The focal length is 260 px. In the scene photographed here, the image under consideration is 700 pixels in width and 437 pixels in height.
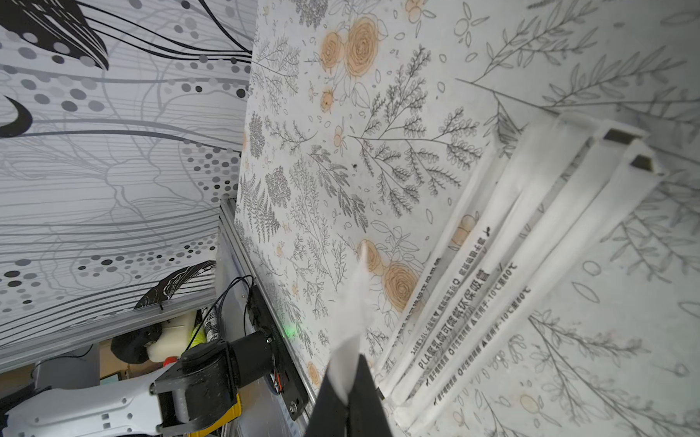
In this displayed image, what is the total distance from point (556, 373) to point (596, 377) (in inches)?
0.62

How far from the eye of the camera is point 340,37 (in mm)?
224

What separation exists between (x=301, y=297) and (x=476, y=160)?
26.2cm

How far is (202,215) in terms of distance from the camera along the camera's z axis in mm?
572

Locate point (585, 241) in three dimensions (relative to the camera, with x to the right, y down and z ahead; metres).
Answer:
(0.106, 0.010, 0.119)

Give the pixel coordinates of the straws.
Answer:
(355, 302)

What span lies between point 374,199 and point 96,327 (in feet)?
2.352

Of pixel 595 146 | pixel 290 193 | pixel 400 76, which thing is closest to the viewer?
pixel 595 146

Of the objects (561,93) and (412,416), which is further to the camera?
(412,416)

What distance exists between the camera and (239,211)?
487 mm

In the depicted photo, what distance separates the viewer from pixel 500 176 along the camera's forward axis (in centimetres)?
14.3

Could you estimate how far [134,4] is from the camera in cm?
32.8

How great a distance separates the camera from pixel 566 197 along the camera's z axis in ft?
0.400

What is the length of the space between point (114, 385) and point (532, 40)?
50.4cm

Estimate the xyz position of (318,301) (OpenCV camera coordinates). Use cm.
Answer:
(-3.8, 9.1, 30.7)

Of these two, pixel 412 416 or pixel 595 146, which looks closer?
pixel 595 146

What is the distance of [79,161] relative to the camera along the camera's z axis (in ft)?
1.282

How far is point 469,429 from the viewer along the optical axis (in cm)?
17.7
